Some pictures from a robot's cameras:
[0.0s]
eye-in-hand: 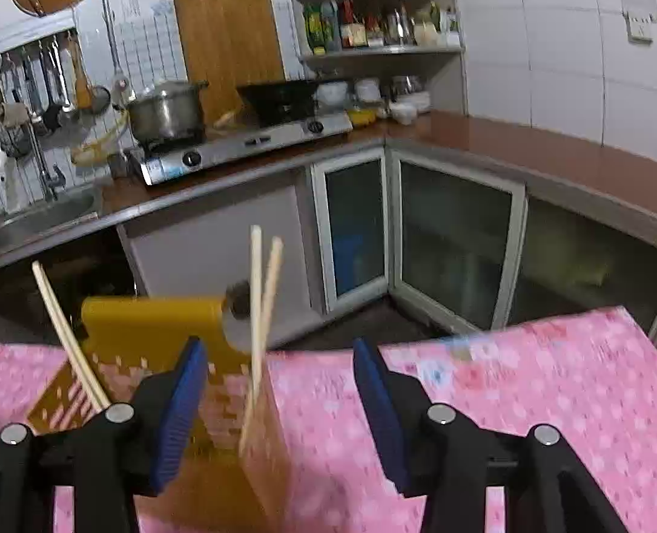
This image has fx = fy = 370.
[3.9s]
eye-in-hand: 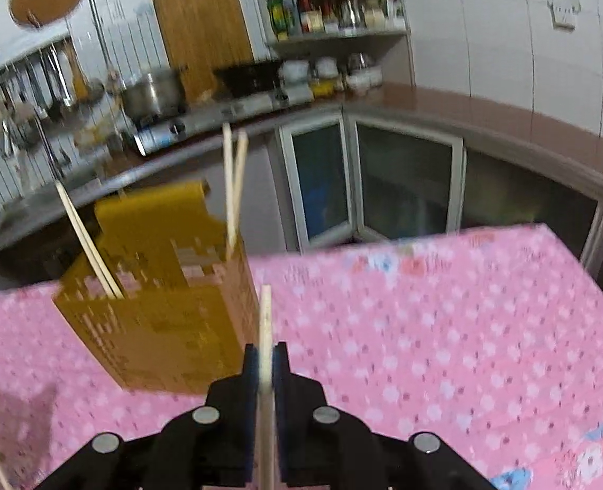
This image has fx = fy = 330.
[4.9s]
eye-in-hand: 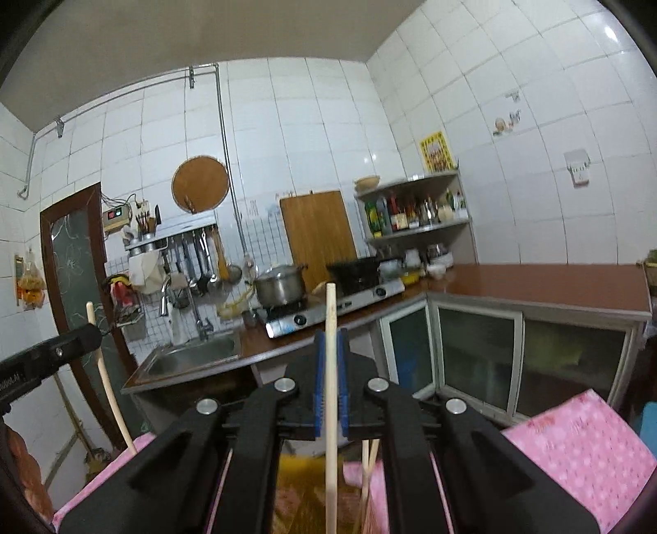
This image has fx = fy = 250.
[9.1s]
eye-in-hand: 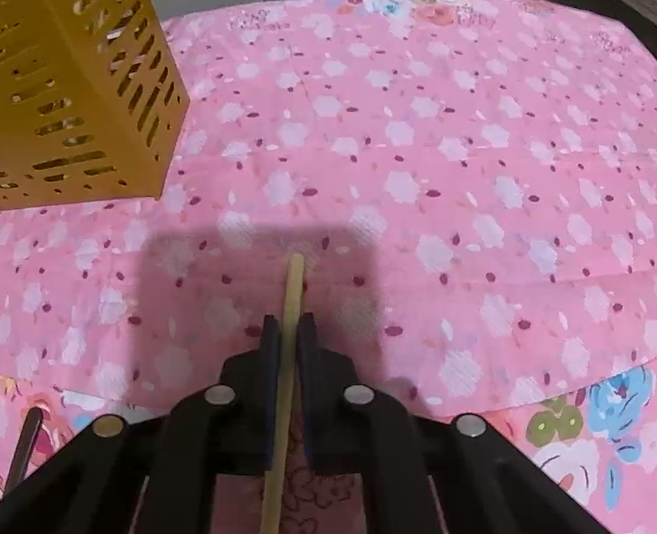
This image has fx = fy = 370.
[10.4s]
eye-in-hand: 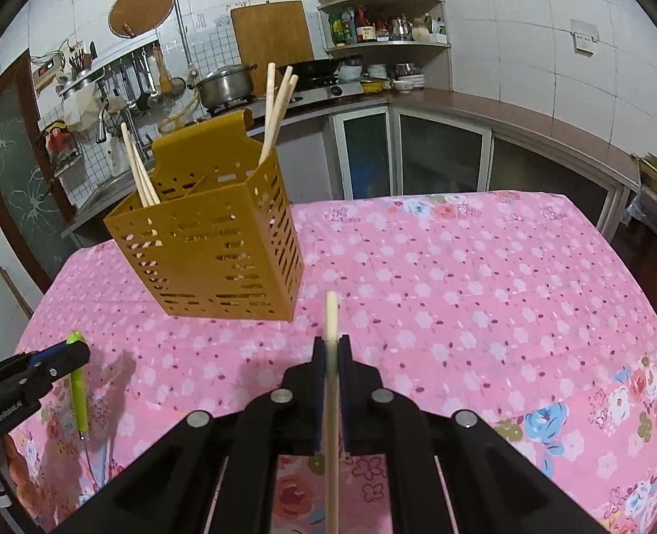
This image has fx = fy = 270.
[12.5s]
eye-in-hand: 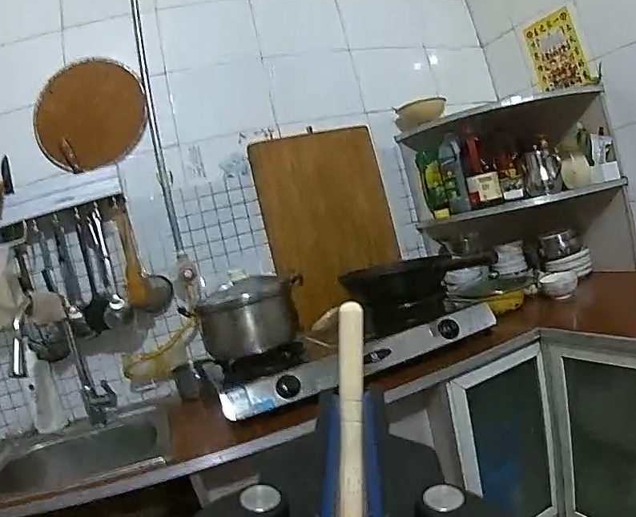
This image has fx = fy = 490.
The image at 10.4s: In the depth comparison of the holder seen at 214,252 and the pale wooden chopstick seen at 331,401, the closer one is the pale wooden chopstick.
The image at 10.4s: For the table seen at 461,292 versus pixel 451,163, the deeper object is pixel 451,163.
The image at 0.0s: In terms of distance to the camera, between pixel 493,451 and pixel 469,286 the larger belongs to pixel 469,286.
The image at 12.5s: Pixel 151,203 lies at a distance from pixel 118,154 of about 0.2 m.
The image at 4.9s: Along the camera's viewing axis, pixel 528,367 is 0.7 m out.
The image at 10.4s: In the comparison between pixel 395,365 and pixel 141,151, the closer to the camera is pixel 395,365.
